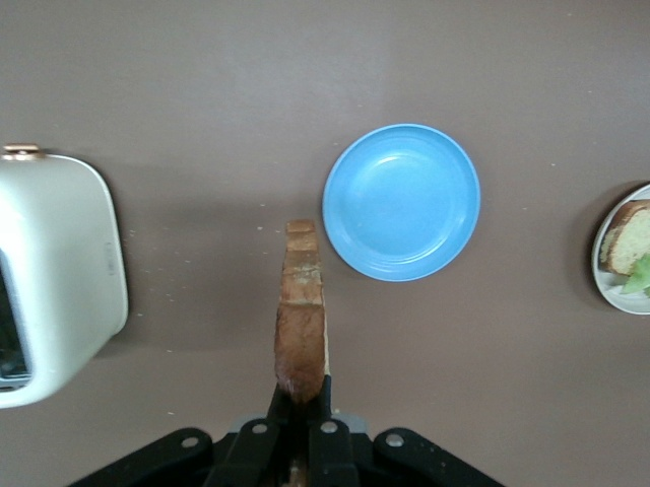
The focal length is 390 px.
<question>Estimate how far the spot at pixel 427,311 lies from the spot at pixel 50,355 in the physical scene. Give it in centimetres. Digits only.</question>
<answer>44.4</answer>
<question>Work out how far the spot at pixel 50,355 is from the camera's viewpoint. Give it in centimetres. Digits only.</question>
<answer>35.7</answer>
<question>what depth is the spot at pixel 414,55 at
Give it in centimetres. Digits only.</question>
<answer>46.5</answer>
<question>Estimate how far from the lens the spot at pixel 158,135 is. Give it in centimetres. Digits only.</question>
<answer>46.2</answer>
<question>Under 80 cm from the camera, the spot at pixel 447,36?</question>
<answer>Yes</answer>
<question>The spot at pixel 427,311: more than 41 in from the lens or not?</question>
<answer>No</answer>
